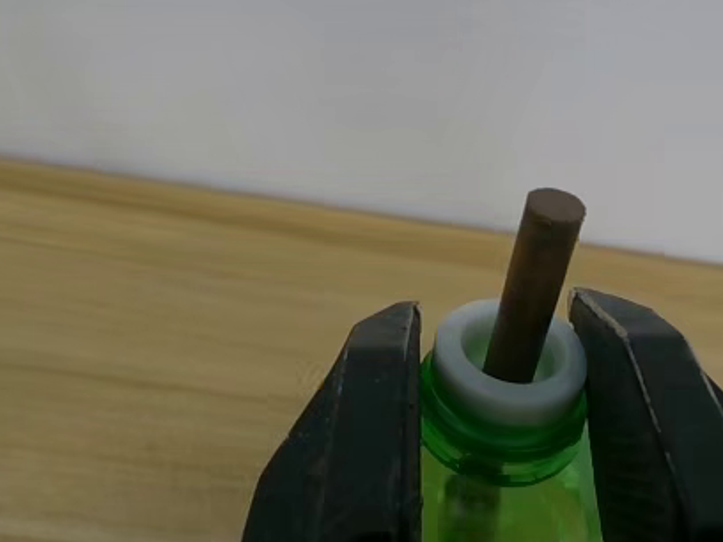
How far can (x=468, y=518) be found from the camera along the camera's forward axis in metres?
0.090

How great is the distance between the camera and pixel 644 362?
0.074 metres

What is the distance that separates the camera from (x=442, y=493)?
90mm

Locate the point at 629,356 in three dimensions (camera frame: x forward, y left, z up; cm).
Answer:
(7.6, -3.0, -1.0)

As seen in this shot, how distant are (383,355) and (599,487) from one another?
0.105ft

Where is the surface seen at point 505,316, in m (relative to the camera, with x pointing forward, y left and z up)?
(0.084, -0.018, -0.006)

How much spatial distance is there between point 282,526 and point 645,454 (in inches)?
1.40

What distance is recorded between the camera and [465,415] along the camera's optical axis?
84 millimetres

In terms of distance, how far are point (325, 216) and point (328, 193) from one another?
14mm

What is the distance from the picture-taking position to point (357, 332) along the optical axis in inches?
3.46

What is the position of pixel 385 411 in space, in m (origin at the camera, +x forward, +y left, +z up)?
(0.071, -0.003, -0.014)

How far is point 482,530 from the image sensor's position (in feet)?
0.295

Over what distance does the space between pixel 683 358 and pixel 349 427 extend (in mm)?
37

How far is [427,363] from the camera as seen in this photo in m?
0.092

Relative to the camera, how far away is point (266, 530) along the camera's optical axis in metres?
0.064

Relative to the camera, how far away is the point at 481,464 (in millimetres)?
85
